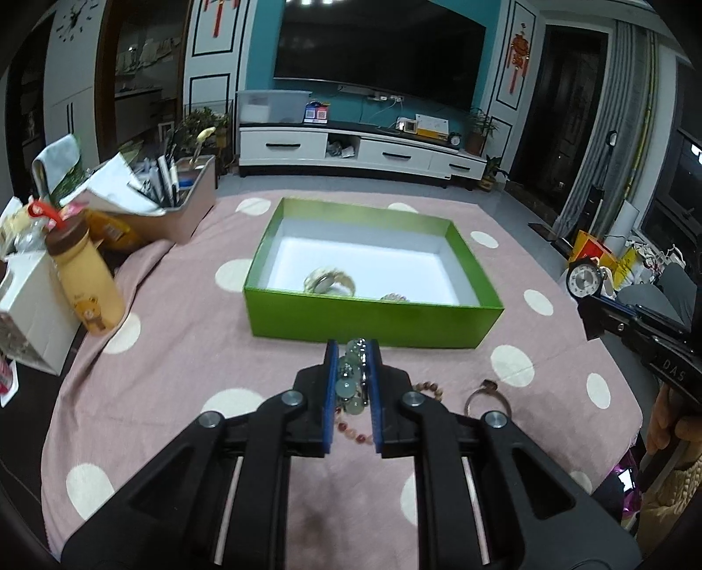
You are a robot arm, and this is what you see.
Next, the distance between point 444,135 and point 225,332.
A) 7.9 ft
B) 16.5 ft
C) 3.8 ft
A) 7.9 ft
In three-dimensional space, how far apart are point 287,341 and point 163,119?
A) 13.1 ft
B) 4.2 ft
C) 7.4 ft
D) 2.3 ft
A) 13.1 ft
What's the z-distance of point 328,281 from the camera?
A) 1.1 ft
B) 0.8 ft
A) 1.1 ft
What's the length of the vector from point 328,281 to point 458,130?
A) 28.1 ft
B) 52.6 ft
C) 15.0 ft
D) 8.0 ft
D) 8.0 ft
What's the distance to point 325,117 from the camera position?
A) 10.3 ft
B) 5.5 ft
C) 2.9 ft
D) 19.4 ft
B) 5.5 ft
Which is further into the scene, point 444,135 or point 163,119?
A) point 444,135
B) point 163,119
B) point 163,119
